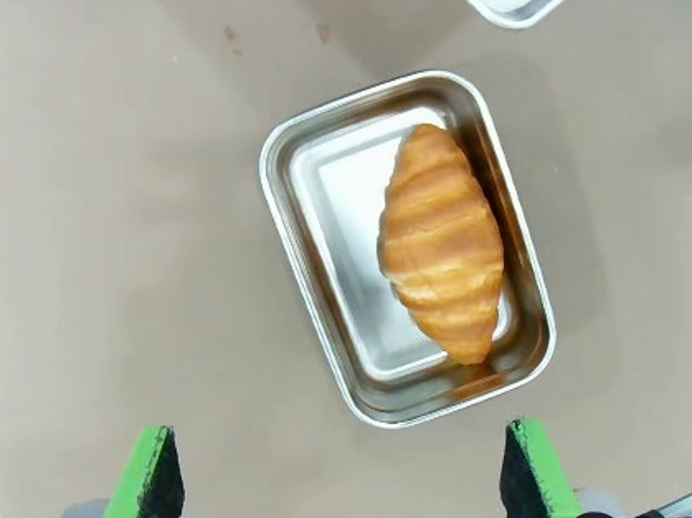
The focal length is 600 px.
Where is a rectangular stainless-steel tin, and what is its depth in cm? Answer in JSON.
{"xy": [327, 162], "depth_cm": 36.4}
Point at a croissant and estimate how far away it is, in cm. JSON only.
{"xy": [441, 240], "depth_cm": 32.8}
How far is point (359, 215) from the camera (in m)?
0.369
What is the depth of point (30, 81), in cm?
36.2
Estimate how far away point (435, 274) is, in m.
0.325
